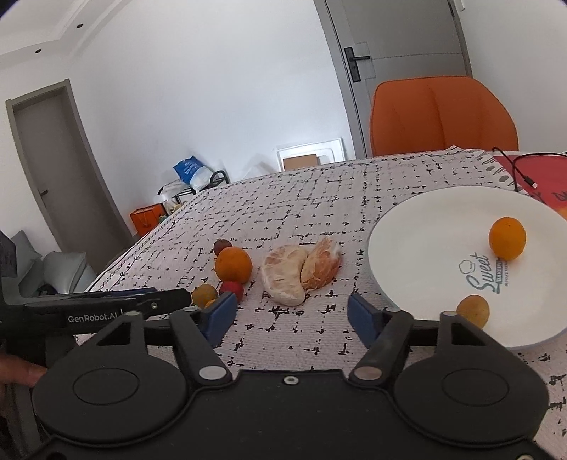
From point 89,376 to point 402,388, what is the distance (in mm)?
74

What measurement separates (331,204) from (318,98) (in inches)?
57.04

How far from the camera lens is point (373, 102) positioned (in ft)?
2.14

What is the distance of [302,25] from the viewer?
1.28 metres

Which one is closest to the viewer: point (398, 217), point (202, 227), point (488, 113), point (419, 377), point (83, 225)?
point (419, 377)

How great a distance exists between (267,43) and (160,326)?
1.85m

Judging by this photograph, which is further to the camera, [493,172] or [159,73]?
[159,73]

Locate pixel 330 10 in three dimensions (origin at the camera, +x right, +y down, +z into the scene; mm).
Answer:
(240, -1366, 1175)

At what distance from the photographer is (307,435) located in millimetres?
38

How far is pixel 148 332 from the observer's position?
76mm

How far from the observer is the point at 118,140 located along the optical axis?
209.0cm

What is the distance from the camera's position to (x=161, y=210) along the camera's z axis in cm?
220.4

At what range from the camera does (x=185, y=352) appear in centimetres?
6.4

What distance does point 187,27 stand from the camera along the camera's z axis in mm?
1411

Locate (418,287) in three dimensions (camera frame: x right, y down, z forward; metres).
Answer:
(0.102, 0.043, 0.192)

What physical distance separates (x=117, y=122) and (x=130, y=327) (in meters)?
2.73

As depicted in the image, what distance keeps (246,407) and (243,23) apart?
6.491ft

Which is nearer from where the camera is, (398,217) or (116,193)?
(398,217)

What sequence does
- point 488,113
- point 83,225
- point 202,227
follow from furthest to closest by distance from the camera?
point 83,225
point 488,113
point 202,227

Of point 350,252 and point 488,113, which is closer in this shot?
point 350,252

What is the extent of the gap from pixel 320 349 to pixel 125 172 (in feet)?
9.22

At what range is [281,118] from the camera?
1688mm

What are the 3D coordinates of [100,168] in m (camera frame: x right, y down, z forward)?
(-2.066, -0.709, 2.251)
